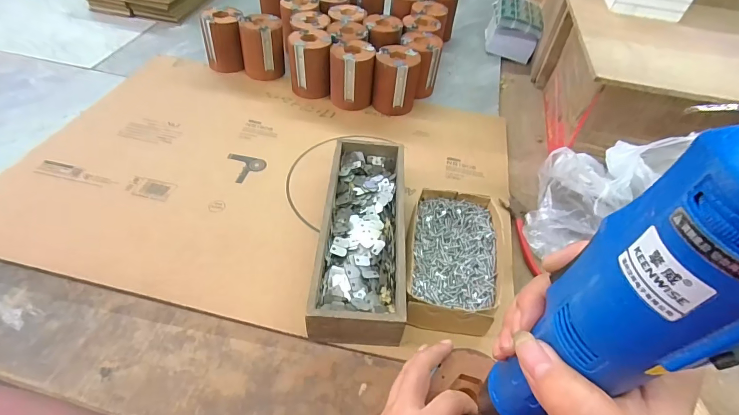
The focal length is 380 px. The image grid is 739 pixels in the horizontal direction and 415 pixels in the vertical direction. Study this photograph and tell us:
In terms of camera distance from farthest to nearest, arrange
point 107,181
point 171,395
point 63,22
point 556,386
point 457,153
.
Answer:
1. point 63,22
2. point 457,153
3. point 107,181
4. point 171,395
5. point 556,386

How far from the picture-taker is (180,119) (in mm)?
657

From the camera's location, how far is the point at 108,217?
506 mm

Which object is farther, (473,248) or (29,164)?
(29,164)

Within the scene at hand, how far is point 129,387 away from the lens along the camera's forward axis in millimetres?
387

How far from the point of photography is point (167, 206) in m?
0.529

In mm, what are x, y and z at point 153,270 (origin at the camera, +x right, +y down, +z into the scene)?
(-263, 77, 464)

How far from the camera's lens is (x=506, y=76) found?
85.1 centimetres

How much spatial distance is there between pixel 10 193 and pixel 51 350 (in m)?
0.256

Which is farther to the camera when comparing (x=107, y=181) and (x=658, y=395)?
(x=107, y=181)

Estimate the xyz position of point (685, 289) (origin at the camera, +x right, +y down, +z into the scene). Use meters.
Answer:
(0.083, 0.022, 0.101)

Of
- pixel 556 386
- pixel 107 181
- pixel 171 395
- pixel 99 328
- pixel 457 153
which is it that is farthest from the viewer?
pixel 457 153

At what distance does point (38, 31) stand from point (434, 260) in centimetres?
99.0

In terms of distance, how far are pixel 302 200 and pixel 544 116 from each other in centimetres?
50.1

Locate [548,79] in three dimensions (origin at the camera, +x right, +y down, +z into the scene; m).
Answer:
(0.373, -0.265, 0.792)

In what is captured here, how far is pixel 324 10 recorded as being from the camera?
76.1 centimetres

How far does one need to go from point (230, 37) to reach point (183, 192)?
1.113 ft

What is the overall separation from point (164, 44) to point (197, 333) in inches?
26.63

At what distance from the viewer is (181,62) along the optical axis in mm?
778

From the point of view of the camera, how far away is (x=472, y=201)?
1.683ft

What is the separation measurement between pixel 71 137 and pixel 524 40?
894 mm

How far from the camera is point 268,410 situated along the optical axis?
38.5cm

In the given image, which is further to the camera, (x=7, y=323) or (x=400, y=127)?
(x=400, y=127)
